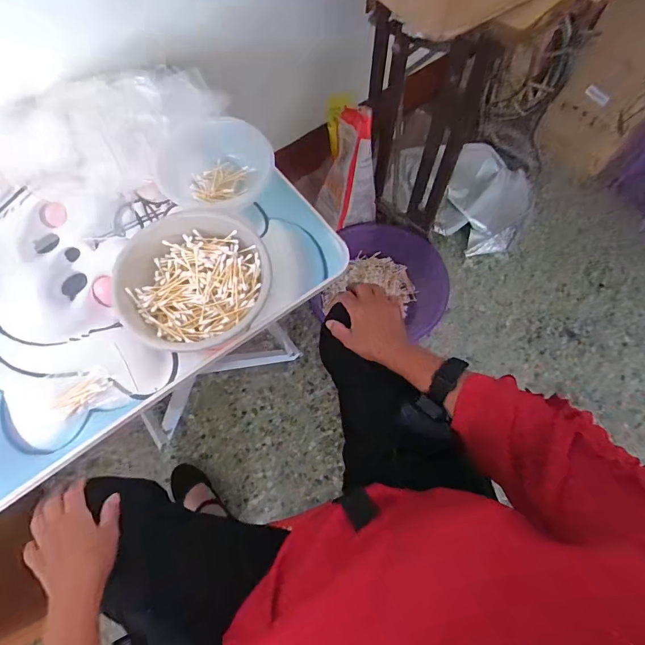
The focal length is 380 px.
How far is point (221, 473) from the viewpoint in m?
0.91

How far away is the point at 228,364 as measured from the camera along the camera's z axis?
3.389 ft

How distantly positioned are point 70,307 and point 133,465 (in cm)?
56.0

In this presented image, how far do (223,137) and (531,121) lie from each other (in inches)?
36.88

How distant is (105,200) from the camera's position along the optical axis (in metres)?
0.59

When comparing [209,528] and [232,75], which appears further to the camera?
[232,75]

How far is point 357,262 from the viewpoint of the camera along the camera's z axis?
3.720 feet

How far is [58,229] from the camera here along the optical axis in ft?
1.89

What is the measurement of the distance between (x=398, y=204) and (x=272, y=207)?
531 mm

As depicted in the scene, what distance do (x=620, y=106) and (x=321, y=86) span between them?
2.580 ft

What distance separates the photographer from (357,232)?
3.650ft

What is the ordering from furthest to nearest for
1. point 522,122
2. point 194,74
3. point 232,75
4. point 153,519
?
point 522,122
point 232,75
point 194,74
point 153,519

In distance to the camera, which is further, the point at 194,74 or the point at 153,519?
the point at 194,74

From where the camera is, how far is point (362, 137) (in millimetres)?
837

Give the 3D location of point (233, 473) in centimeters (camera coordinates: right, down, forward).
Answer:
(-21.4, 36.1, 91.8)

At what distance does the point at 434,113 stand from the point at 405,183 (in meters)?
0.20

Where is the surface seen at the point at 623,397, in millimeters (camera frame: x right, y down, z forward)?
(732, 182, 935)

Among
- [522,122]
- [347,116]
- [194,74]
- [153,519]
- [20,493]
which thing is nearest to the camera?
[20,493]

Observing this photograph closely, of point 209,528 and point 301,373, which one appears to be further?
point 301,373

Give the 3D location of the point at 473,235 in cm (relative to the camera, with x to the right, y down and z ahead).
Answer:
(44.3, -25.6, 112.9)

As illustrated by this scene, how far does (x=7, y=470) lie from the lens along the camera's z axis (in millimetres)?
451

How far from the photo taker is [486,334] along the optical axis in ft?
3.47

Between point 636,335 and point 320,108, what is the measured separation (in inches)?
45.63
